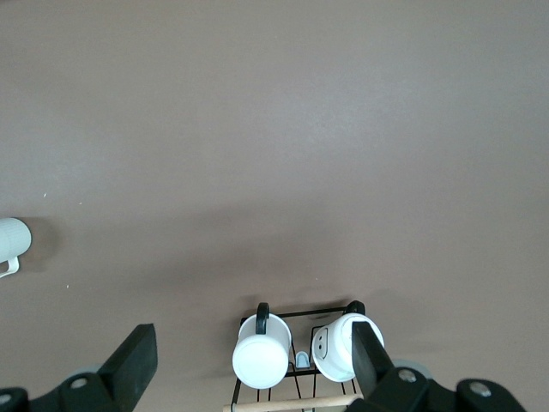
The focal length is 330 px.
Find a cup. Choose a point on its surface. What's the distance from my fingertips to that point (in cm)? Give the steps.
Where the fingertips would meet: at (254, 328), depth ≈ 16.4 cm
Cup: at (13, 241), depth ≈ 59.6 cm
Forward = object depth - fingertip depth = 59.6 - 16.4 = 43.2 cm
Right of the fingertips ≈ -46.7 cm
Down from the fingertips ≈ 0.2 cm
Straight-line distance = sqrt(forward^2 + right^2 + down^2) = sqrt(43.2^2 + (-46.7)^2 + 0.2^2) = 63.6 cm
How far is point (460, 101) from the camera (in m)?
0.577
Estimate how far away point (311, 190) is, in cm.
61.2
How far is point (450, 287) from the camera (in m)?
0.632
